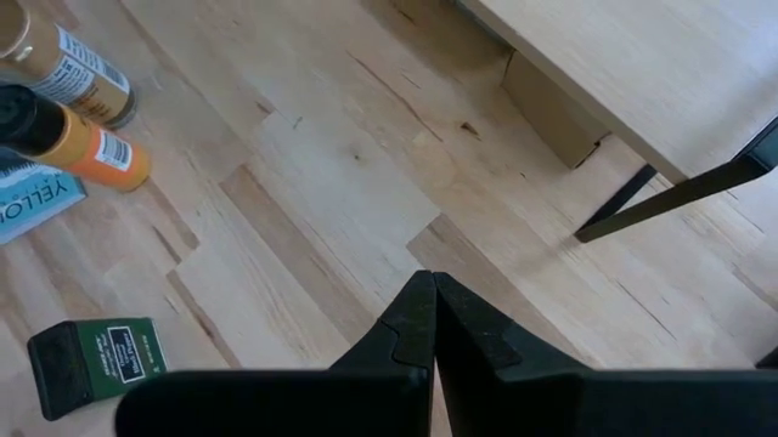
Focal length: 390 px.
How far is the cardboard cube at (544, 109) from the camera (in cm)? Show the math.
Physical span ≈ 10.1 cm
Edge pixels: (504, 73), (592, 152)
Apparent span = √((592 − 504)² + (152 − 73)²) = 118 px
Depth = focal length × physical span ÷ apparent span = 390 × 10.1 ÷ 118 = 33.4 cm
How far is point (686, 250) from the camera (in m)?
0.317
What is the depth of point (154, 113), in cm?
38.3
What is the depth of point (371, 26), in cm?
38.5
